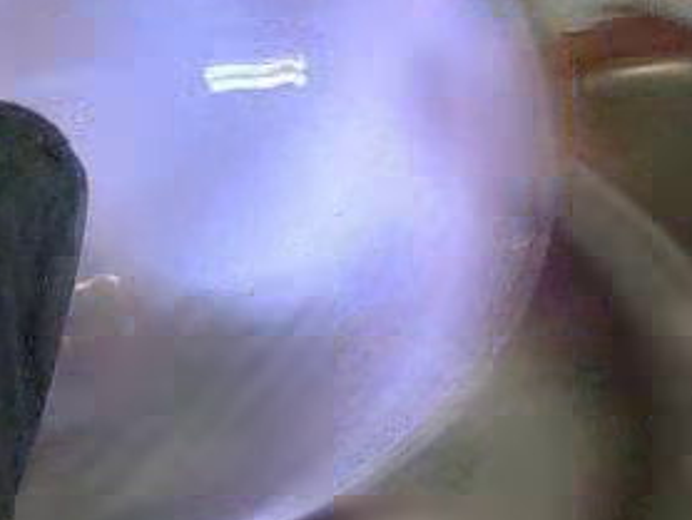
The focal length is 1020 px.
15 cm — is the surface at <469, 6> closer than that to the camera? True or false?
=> false
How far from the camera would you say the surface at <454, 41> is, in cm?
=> 21.6 cm
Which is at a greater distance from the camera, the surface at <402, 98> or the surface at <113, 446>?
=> the surface at <402, 98>
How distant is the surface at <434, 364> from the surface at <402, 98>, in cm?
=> 6.0 cm
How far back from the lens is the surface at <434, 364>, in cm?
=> 19.9 cm
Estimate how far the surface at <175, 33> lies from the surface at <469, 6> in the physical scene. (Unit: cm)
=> 6.5 cm
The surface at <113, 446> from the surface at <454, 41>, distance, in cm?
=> 10.9 cm
